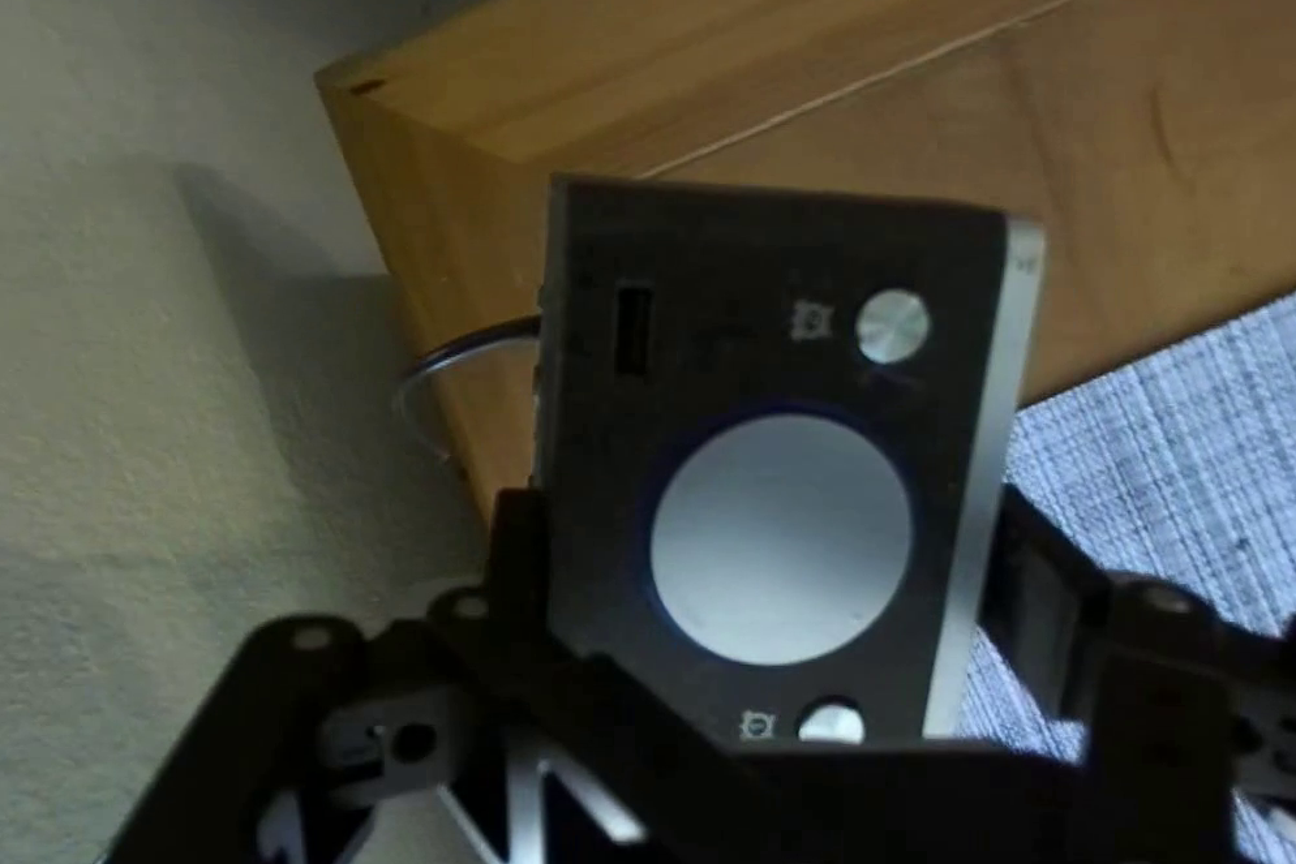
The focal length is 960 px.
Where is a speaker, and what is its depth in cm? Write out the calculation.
Location: (789, 326)
Endpoints: (536, 449), (1000, 488)
Size in pixels = √((1000 - 536)² + (488 - 449)²) = 466 px
Real size ≈ 7.0 cm
Distance = focal length × real size / size in pixels = 960 × 7.0 / 466 = 14.4 cm
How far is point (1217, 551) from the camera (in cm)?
31.8
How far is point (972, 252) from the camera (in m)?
0.134
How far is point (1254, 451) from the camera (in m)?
0.311
